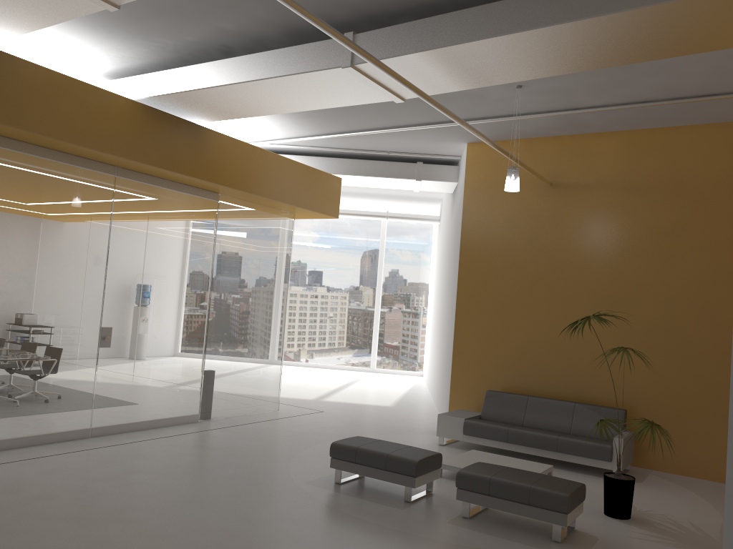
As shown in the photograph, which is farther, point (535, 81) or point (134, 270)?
point (134, 270)

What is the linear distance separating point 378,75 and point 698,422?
5825 millimetres

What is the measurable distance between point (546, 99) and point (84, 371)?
253 inches

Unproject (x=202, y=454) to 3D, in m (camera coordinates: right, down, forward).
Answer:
(-1.85, 2.04, 7.16)

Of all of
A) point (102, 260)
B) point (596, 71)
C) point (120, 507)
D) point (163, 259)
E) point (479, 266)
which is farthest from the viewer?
point (479, 266)

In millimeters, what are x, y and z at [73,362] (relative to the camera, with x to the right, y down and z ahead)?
(-3402, 1026, 7368)

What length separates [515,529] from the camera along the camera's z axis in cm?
545

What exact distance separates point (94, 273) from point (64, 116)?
74.2 inches

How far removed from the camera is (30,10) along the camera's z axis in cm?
541

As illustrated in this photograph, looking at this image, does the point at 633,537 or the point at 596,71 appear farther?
the point at 596,71

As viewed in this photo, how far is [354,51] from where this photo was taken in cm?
489

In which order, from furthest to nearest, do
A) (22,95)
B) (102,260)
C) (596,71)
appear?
1. (102,260)
2. (596,71)
3. (22,95)

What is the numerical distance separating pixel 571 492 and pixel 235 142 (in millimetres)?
6120

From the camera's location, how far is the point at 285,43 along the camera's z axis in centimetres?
667

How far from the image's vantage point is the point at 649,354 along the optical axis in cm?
830

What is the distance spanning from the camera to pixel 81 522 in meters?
4.85

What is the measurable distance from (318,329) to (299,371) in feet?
5.51

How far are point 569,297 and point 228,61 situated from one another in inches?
216

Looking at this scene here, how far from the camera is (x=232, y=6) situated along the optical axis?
5.90 meters

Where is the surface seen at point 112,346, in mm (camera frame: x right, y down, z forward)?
(-3117, 884, 7799)

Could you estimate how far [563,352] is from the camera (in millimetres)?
8891

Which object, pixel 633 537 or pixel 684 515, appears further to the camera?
pixel 684 515

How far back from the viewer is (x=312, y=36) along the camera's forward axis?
21.1 feet
